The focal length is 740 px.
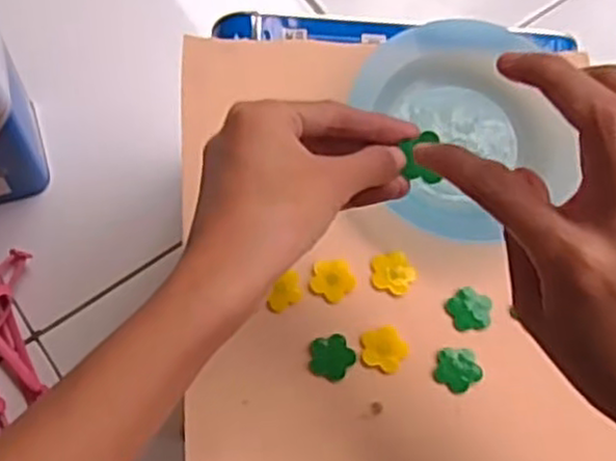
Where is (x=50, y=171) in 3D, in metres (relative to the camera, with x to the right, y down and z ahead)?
(-0.235, -0.054, 0.647)

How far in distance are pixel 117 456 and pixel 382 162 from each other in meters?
0.16

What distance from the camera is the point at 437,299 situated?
415mm

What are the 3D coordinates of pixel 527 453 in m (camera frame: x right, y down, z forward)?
(0.106, 0.111, 0.392)

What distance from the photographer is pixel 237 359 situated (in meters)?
0.39

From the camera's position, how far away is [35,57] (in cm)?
63.7

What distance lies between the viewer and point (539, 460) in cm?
39.1

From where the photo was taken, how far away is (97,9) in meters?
0.67

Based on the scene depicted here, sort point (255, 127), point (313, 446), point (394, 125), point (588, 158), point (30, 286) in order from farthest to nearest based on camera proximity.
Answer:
point (30, 286)
point (313, 446)
point (394, 125)
point (255, 127)
point (588, 158)

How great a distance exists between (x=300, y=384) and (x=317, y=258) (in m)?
0.07

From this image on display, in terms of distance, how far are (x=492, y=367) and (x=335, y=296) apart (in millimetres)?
87

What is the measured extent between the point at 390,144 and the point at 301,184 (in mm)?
67

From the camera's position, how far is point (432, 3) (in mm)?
754

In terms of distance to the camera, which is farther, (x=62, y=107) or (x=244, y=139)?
(x=62, y=107)

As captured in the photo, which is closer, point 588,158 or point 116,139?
point 588,158

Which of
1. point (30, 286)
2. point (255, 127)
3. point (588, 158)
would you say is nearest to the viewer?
point (588, 158)

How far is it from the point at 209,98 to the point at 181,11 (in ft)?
0.99

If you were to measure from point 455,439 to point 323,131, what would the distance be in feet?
0.57

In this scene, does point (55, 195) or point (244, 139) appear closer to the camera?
point (244, 139)

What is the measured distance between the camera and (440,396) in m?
0.40

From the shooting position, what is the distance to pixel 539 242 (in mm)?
275

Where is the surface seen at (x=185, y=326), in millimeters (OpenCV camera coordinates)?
(-43, 33, 252)

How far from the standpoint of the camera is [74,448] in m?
0.23
